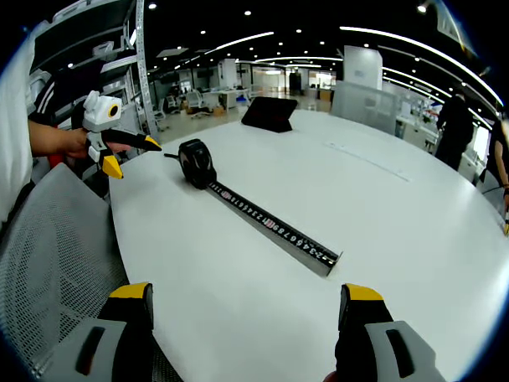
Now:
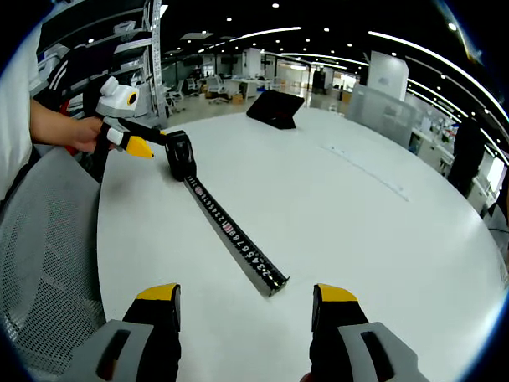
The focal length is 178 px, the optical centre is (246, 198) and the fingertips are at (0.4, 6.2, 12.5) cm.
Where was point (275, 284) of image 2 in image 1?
[330, 263]
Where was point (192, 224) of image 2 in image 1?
[227, 226]
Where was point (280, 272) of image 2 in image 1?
[331, 251]
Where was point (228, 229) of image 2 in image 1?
[270, 224]
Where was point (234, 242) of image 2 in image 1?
[281, 235]
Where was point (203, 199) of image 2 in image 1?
[233, 202]
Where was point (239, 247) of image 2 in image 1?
[287, 238]
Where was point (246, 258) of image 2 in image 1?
[297, 246]
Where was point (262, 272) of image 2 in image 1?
[315, 255]
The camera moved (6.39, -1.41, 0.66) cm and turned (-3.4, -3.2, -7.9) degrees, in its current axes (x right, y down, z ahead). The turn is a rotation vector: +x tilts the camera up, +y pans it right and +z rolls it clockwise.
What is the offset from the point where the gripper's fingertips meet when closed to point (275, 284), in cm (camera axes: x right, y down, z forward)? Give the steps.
Same point in image 1: (330, 263)
Lens distortion: too large to triangulate
Depth by eye ≈ 16.7 cm
Right of the camera ≈ 3.0 cm
Down from the camera ≈ 8.9 cm
Offset = (right, down, depth) − fingertips = (3.0, 8.9, 16.7) − (0.4, 6.2, 12.5) = (2.6, 2.7, 4.2) cm
Between the fingers? no
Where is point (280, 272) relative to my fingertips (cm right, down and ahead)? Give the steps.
Same point in image 1: (331, 251)
Lens distortion: too large to triangulate
Depth by eye ≈ 17.6 cm
Right of the camera ≈ 3.6 cm
Down from the camera ≈ 8.0 cm
Offset = (right, down, depth) − fingertips = (3.6, 8.0, 17.6) − (0.4, 6.2, 12.5) = (3.2, 1.8, 5.1) cm
Between the fingers? no
